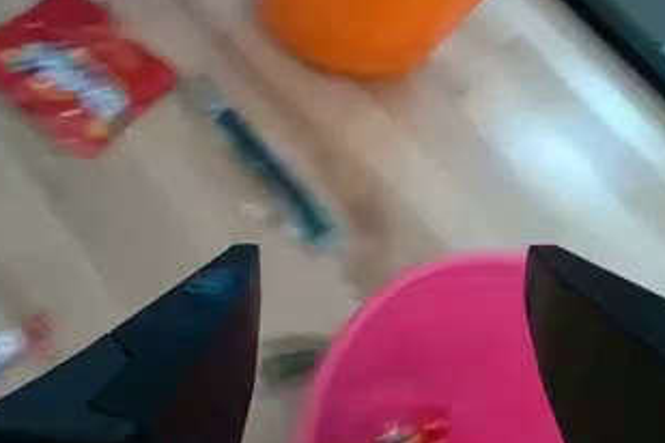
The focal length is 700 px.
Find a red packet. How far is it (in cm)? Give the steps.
Position in the image: (78, 74)
Edge pixels: (13, 17), (131, 120)
Size in pixels = √((131 - 13)² + (120 - 17)²) = 157 px
Actual size ≈ 8.4 cm
Distance from the camera = focal length × actual size / size in pixels = 700 × 8.4 / 157 = 37.5 cm
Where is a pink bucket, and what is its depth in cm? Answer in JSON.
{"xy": [431, 347], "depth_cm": 27.5}
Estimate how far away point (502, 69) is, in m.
0.449
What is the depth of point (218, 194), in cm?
34.6
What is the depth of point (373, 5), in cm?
33.1
